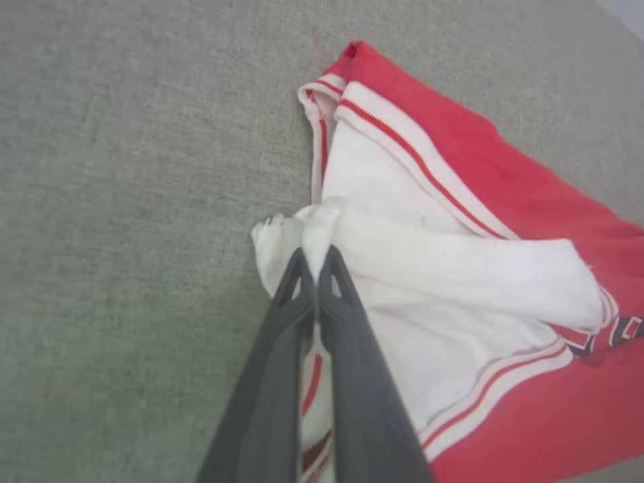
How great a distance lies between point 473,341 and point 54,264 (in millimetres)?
169

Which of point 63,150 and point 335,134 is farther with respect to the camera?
point 335,134

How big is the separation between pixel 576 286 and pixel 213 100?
0.614ft

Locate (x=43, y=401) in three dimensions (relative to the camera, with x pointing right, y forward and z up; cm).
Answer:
(-8.5, 10.1, -4.9)

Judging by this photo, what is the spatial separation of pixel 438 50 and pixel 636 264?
0.195m

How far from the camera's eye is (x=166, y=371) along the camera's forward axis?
0.371ft

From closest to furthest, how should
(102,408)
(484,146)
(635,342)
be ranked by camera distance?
(102,408), (484,146), (635,342)

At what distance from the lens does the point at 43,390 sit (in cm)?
10.1

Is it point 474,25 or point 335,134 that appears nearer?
point 335,134

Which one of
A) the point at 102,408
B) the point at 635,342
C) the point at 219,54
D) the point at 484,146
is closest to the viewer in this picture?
the point at 102,408

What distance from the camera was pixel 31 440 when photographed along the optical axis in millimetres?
99

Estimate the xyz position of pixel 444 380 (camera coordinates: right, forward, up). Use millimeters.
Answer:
(54, 146, -62)

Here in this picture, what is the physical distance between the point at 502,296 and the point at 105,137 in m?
0.178

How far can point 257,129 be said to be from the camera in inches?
5.26

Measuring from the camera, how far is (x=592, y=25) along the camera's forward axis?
25.7 centimetres

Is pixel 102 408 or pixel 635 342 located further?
pixel 635 342

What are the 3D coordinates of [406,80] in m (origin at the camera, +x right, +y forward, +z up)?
(0.041, 0.156, 0.079)

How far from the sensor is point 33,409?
0.100 m

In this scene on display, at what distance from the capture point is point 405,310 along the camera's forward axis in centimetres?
14.4

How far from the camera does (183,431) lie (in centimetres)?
11.3

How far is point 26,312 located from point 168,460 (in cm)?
6.5

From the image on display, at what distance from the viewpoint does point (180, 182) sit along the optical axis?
12.0 cm
